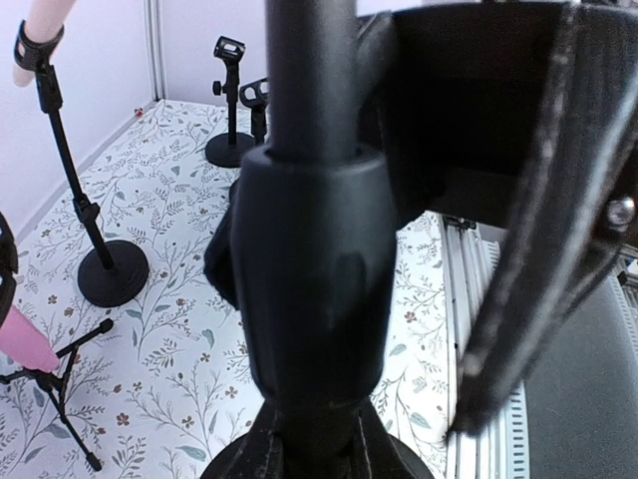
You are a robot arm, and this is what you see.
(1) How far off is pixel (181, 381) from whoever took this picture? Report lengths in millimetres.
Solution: 354 mm.
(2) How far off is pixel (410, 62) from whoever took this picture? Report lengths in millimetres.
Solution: 78 mm.
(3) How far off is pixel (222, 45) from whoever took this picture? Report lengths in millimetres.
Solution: 493 mm.
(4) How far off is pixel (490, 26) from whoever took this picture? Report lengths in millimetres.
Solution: 62 mm.
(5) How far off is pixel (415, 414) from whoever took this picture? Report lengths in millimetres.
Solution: 364 mm.
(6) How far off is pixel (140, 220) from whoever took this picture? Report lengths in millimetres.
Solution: 510 mm.
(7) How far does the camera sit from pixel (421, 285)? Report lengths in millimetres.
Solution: 500 mm.
